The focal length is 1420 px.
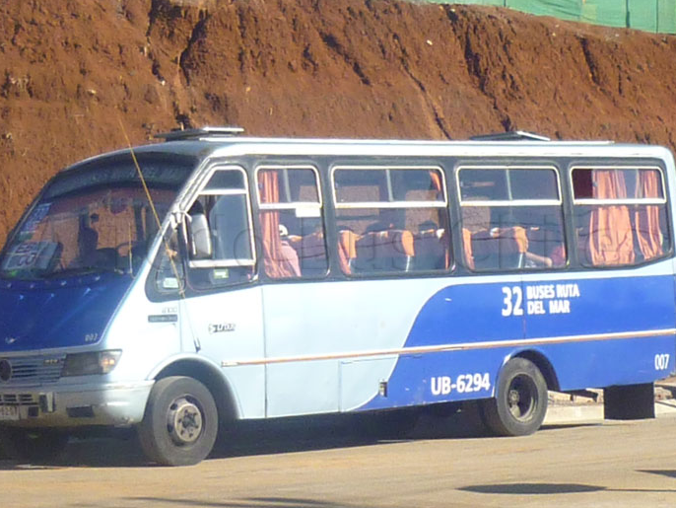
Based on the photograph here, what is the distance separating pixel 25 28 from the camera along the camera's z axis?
25756 millimetres

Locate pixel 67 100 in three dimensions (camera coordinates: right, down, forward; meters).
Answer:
(-4.84, -2.75, 25.30)

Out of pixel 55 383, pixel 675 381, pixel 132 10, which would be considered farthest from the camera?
pixel 132 10

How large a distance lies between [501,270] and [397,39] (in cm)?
1744

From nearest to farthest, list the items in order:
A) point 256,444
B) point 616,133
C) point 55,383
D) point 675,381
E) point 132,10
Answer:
point 55,383 < point 256,444 < point 675,381 < point 132,10 < point 616,133

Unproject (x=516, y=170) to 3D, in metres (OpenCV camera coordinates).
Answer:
(1.87, -0.87, 14.81)

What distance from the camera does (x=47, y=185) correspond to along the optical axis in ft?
42.7

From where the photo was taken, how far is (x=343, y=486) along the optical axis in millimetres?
10311

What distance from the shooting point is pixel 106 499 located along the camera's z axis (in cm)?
955

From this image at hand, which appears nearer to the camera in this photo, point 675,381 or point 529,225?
point 529,225

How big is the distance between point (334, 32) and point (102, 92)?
21.1 feet

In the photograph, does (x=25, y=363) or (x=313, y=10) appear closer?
(x=25, y=363)

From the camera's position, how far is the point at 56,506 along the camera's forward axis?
362 inches

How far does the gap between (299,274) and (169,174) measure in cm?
154

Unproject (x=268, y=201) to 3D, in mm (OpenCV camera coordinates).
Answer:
(-621, -467, 12652)

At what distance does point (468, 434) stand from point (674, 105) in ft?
73.7

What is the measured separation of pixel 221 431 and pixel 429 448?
2409 millimetres

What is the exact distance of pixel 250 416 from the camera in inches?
484

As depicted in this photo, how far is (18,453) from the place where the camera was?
506 inches

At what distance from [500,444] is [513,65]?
20.5m

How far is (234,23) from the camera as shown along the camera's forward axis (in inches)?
1117

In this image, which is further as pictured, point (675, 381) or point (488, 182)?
point (675, 381)

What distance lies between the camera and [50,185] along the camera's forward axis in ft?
42.6
